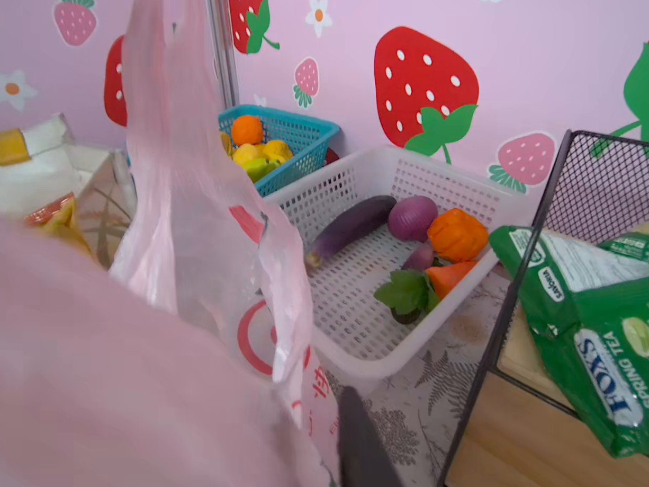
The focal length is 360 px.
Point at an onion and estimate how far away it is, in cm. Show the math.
Pixel: (414, 212)
Edges: (402, 240), (421, 196)
Size in pixels = √((421 - 402)² + (240 - 196)²) = 48 px
Actual size ≈ 6.7 cm
Depth = focal length × actual size / size in pixels = 360 × 6.7 / 48 = 50.2 cm
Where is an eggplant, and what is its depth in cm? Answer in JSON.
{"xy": [365, 217], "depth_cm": 54.7}
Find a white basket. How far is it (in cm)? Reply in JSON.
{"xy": [361, 342], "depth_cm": 41.6}
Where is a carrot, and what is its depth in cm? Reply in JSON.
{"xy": [446, 276], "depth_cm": 40.6}
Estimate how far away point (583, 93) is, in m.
0.397
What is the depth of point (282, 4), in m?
0.669
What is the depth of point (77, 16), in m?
0.624
